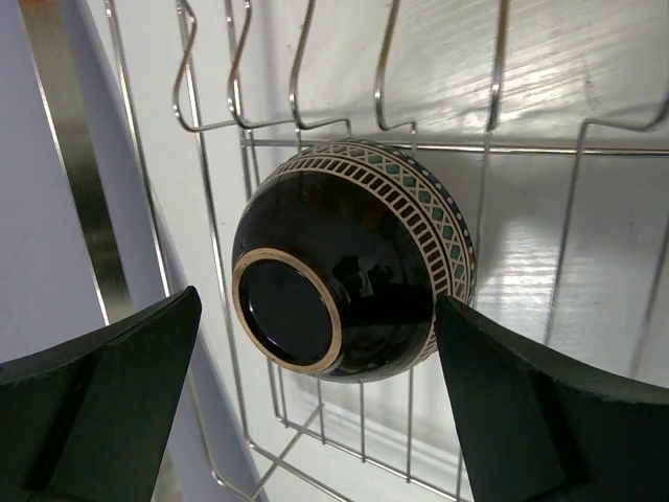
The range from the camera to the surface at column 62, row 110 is 16.2 centimetres.
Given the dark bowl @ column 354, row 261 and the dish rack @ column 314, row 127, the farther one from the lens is the dish rack.
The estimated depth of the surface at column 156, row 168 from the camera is 32.7 centimetres.
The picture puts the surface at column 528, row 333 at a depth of 20.0 centimetres.
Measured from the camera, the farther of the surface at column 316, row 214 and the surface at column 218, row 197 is the surface at column 218, row 197.
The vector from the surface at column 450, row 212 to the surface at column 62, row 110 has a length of 16.0 centimetres.
